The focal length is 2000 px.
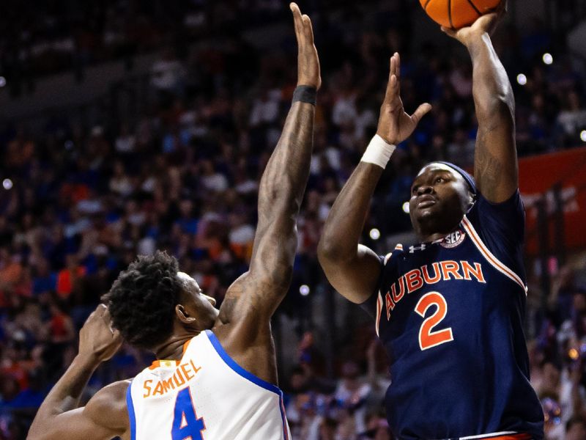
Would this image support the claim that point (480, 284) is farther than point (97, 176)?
No

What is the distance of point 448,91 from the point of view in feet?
76.0

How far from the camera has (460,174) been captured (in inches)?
298

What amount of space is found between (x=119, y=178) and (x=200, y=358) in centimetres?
2157

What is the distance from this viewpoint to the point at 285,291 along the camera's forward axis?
6.61 meters

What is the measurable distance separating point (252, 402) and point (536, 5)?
67.6 feet

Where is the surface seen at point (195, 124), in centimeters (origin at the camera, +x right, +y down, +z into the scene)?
(-141, -139, 2902)

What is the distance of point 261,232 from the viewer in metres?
6.78

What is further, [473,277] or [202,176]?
[202,176]

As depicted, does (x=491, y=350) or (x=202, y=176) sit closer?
(x=491, y=350)

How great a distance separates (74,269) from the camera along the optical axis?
24.6 metres

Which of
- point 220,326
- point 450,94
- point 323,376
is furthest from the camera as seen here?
point 450,94

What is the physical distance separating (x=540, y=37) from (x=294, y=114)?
1782cm

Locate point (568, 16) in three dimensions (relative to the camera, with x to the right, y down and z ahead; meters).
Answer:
(3.59, -2.65, 26.06)

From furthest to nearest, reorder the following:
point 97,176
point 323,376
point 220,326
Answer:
point 97,176, point 323,376, point 220,326

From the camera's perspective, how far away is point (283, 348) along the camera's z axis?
19.2 metres

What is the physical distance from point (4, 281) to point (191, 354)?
19.3 metres

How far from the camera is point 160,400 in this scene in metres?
6.75

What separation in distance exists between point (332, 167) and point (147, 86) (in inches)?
426

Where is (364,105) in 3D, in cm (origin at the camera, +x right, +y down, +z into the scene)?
(89, -143, 2492)

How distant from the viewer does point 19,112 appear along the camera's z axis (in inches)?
1414

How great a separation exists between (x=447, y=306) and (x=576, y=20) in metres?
18.4

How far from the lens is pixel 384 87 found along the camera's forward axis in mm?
25516
